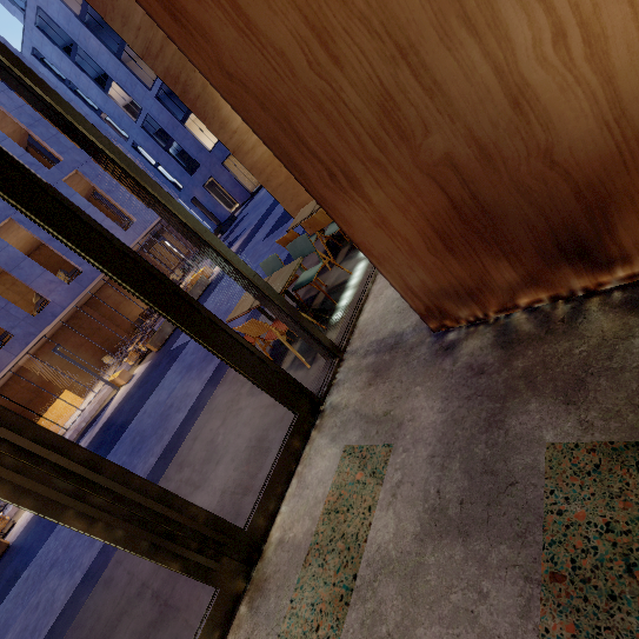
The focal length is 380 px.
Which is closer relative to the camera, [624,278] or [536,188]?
[536,188]

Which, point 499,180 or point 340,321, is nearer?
point 499,180

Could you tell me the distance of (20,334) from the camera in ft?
52.8

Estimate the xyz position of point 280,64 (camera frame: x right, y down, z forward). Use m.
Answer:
(-0.19, -1.31, 1.99)

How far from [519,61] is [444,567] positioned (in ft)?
7.72

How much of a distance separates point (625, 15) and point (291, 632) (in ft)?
11.0

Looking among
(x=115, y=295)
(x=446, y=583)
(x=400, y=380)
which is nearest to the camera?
(x=446, y=583)

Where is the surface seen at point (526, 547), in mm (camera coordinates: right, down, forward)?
(936, 1030, 1630)

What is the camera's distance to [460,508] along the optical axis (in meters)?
1.96

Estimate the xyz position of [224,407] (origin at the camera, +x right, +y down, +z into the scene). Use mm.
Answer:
(-1329, 1252, 5319)

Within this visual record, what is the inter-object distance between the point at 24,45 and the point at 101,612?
147 ft

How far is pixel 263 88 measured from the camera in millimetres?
2119

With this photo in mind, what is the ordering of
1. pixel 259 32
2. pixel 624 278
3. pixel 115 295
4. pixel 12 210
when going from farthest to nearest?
1. pixel 115 295
2. pixel 12 210
3. pixel 624 278
4. pixel 259 32

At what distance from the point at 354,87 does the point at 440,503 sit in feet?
7.42

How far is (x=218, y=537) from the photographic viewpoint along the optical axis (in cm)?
260

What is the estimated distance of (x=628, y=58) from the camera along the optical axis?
1.46m

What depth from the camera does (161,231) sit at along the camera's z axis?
48.0 metres

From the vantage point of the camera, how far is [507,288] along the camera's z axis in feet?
8.16

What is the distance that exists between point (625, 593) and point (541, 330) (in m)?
1.43

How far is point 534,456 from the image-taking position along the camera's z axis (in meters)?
1.87

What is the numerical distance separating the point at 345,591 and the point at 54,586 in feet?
23.7

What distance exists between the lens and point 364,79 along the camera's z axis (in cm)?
189

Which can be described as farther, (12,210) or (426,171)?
(12,210)
